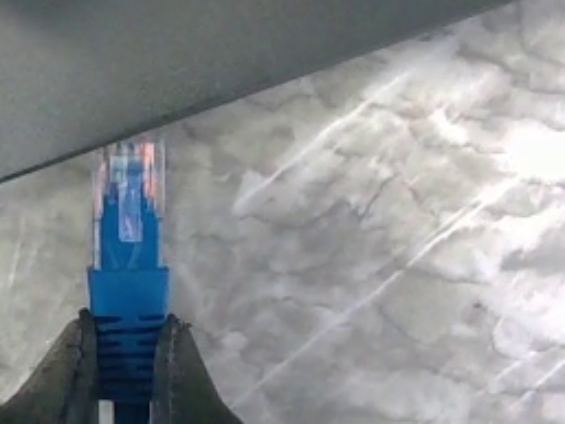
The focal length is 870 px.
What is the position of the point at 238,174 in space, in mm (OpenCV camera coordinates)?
(-8, -7, 157)

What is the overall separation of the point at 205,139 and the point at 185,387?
0.190 feet

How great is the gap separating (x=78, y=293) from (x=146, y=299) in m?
0.023

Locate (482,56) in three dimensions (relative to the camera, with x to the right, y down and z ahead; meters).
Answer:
(0.035, -0.028, 0.162)

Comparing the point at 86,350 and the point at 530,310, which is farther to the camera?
the point at 530,310

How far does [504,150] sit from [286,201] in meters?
0.041

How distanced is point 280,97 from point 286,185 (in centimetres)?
1.6

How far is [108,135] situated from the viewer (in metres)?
0.126

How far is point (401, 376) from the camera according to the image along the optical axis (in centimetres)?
16.8

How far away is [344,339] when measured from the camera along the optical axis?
16.4 cm

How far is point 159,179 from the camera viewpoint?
139 mm

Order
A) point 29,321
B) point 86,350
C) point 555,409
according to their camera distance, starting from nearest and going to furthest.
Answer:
1. point 86,350
2. point 29,321
3. point 555,409

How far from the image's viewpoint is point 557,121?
0.547 feet

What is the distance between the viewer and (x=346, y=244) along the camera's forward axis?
16.2 cm

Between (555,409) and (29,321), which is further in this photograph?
(555,409)

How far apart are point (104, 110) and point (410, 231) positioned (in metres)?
0.065

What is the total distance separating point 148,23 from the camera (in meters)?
0.125

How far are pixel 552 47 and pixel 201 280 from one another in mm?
76

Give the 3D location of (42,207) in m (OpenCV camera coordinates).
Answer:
(-0.043, -0.001, 0.151)

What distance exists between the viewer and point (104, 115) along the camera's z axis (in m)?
0.125

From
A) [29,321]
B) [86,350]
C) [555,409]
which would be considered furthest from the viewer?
[555,409]

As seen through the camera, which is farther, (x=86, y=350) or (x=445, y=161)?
(x=445, y=161)

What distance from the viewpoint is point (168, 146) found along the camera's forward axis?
0.153m
